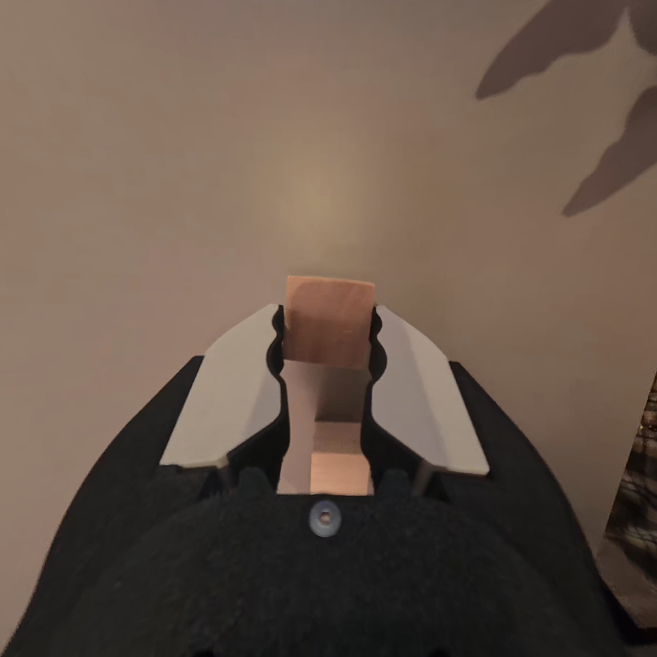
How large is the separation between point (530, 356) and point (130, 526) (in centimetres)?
24.3

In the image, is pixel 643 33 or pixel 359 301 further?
pixel 643 33

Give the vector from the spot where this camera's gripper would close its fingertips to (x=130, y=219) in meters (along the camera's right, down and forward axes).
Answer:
(-0.130, -0.062, 0.039)

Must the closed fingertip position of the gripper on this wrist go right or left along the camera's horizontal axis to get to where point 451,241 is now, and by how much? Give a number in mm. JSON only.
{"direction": "right", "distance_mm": 84}

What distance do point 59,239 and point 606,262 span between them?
14.66 inches

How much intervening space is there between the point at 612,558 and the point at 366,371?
1.912 feet

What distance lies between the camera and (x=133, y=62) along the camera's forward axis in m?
0.162

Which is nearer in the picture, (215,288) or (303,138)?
(303,138)

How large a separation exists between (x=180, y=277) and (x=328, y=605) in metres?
0.198

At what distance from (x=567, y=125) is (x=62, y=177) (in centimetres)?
32.0

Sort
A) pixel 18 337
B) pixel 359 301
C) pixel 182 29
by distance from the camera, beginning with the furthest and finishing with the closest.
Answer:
1. pixel 18 337
2. pixel 182 29
3. pixel 359 301

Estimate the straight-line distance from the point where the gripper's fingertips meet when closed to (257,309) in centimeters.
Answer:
7.3

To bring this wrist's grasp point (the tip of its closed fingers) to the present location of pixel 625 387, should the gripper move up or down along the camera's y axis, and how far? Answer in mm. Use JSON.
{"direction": "down", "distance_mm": 55}

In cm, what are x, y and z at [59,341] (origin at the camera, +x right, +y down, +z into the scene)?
(-19.6, 0.9, 20.0)

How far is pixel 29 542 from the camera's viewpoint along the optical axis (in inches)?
9.47

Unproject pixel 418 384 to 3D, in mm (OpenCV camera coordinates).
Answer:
(27, 17, 83)

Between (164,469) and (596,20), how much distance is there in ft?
0.982

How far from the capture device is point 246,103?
0.551 feet

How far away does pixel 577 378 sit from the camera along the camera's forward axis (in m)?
0.210

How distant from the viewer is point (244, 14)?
0.518ft

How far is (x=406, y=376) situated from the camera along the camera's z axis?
0.085 meters

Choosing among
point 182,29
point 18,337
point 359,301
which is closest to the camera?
point 359,301

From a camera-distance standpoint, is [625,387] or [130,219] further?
[625,387]

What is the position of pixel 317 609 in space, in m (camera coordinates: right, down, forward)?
(-0.002, 0.040, 0.039)

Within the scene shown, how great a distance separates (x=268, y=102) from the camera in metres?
0.168

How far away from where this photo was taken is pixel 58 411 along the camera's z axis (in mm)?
213

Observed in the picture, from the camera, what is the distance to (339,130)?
6.76 inches
